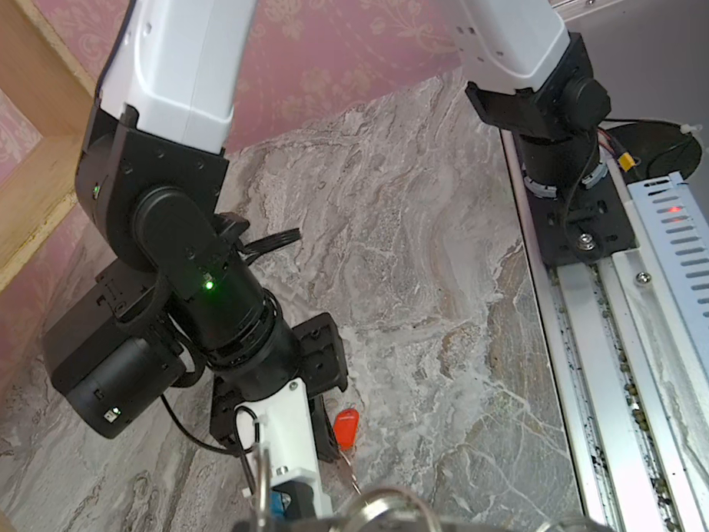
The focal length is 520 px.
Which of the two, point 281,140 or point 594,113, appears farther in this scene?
point 281,140

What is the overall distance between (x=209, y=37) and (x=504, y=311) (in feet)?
1.119

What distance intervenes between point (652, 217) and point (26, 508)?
2.274 feet

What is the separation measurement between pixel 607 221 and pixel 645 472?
0.646ft

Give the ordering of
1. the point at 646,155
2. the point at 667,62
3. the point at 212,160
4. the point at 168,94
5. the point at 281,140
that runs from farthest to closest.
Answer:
1. the point at 281,140
2. the point at 667,62
3. the point at 646,155
4. the point at 212,160
5. the point at 168,94

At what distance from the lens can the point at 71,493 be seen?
53.3 centimetres

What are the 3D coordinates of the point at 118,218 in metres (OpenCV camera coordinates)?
(-0.120, -0.023, 0.243)

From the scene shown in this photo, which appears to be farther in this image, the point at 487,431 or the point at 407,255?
the point at 407,255

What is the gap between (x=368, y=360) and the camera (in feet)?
1.653

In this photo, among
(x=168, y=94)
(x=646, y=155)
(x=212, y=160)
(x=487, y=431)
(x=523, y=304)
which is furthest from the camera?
(x=646, y=155)

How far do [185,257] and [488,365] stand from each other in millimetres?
290

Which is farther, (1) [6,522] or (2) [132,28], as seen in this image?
(1) [6,522]

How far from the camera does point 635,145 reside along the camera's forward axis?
21.20 inches

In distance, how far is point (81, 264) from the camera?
816 mm

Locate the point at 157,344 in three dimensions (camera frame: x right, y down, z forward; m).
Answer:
(-0.116, 0.042, 0.286)

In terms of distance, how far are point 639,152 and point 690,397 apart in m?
0.229

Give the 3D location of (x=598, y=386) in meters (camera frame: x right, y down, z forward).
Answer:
(0.173, 0.081, 0.423)

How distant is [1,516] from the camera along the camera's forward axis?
53.6 cm

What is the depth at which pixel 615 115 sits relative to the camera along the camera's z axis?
573 mm

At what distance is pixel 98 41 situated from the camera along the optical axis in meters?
0.771

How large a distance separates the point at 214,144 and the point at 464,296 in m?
0.313

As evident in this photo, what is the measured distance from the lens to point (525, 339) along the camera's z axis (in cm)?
46.3

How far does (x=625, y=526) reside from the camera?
367 mm
